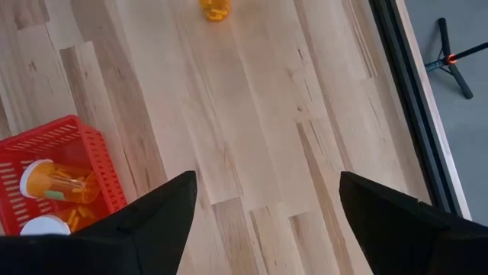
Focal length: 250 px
Question: If the white cap @ (46, 224) were mistakenly moved to exactly where the translucent orange pill bottle @ (219, 11) is, would it shift to the right or left?
Answer: right

Question: Suppose this photo were printed on window glass so it reads correctly from indoors. Seen from indoors, is the translucent orange pill bottle @ (219, 11) to the right or left of the white cap @ (46, 224)?
Answer: right

Question: Laying a cloth over one half of the frame, right or left, which half leaves the part of the basket @ (65, 141) covered?
Answer: left

